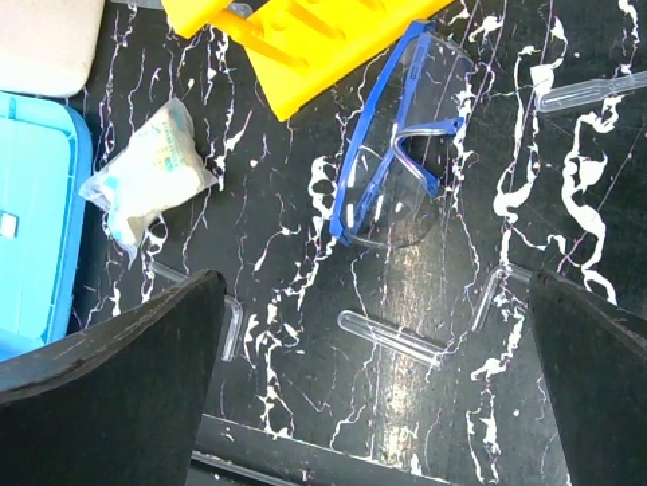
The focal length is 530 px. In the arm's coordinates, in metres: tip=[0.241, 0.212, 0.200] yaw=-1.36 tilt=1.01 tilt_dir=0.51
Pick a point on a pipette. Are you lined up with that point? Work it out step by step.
Pipette: at (591, 91)
Where the gripper would land if it went straight down: (512, 270)
Gap right in the picture ~ 0.049 m
Gap up in the picture ~ 0.101 m
Picture right, in the arm's axes = (cos(yaw), sin(yaw)) = (cos(-1.36), sin(-1.36)) = (0.209, -0.978)
Picture up, in the arm's axes = (-sin(yaw), cos(yaw)) = (0.978, 0.209)
Move = gap right * picture right + gap up * picture up = 0.049 * (0.209, -0.978) + 0.101 * (0.978, 0.209) = (0.109, -0.027) m
Goal = tip + move = (0.241, 0.212) + (0.109, -0.027) = (0.350, 0.185) m
Distance to move = sqrt(0.109**2 + (-0.027)**2) = 0.112 m
Lined up (within 0.02 m)? 0.112 >= 0.02, so no
